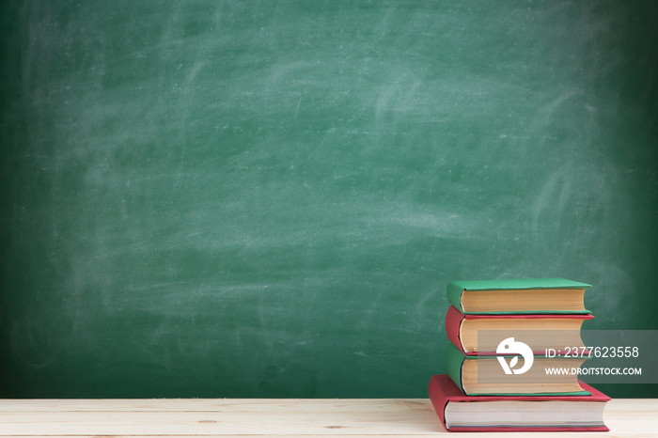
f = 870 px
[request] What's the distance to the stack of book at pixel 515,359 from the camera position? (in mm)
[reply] 820 mm
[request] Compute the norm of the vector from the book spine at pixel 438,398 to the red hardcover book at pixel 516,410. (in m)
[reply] 0.075 m
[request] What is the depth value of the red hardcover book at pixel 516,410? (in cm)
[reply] 81.6 cm
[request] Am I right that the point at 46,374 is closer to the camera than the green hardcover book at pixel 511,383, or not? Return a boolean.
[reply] false
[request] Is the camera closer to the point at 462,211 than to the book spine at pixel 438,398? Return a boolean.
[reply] false
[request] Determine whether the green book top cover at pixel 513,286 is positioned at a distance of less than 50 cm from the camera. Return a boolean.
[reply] false
